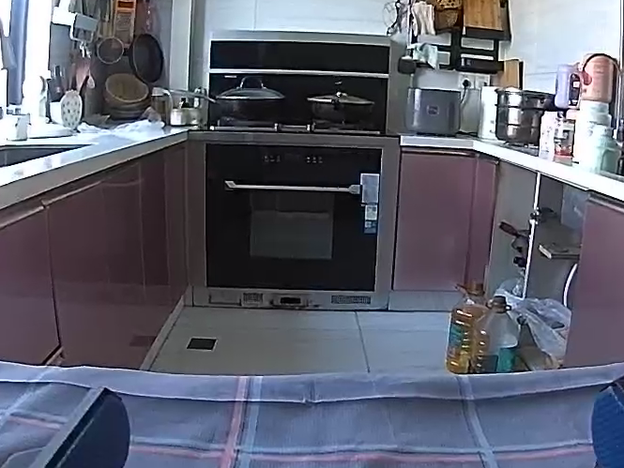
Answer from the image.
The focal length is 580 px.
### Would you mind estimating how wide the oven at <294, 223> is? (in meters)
Maybe 0.853 m.

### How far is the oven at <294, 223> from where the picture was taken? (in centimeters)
It's roughly 245.7 cm from the lens.

